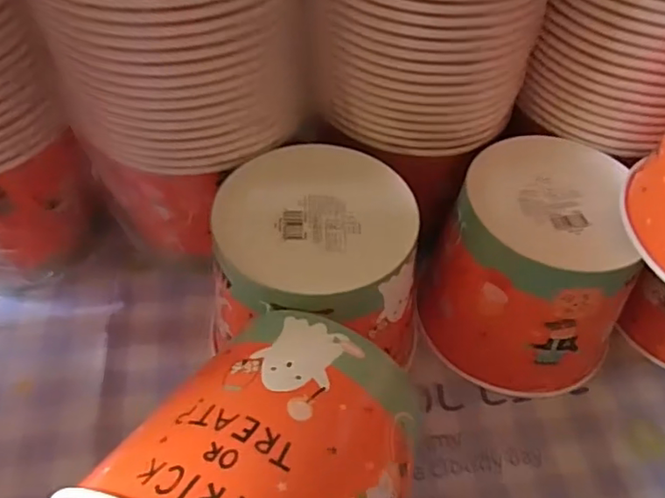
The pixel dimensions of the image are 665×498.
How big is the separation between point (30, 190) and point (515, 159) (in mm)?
344

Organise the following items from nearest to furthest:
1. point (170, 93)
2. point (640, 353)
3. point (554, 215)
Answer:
1. point (170, 93)
2. point (554, 215)
3. point (640, 353)

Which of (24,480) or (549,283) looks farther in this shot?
(24,480)

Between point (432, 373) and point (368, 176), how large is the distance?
16.5 centimetres

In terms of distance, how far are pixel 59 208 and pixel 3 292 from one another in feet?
0.281

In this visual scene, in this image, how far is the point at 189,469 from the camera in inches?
9.58

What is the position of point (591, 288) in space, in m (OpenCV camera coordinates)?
(0.163, 0.025, 0.353)

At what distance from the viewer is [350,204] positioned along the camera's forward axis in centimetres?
38.5

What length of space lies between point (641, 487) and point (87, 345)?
0.419 metres

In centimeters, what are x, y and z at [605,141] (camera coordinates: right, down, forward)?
(20.1, -7.9, 41.0)

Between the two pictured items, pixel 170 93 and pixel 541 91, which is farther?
pixel 541 91

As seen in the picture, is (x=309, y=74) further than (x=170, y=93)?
Yes

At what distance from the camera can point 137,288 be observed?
19.59 inches

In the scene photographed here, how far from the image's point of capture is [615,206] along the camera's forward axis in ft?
1.256

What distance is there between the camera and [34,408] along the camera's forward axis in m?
0.420

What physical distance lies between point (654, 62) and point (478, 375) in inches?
9.88

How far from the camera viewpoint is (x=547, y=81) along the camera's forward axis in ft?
1.337

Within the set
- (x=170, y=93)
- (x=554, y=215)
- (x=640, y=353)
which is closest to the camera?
(x=170, y=93)

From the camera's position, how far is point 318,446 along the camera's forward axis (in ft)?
0.858

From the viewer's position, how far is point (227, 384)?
28.4 centimetres

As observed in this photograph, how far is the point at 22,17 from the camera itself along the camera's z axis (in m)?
0.354

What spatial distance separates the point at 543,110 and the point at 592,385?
0.715ft

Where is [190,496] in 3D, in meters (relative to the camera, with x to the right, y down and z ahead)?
(-0.056, 0.098, 0.232)
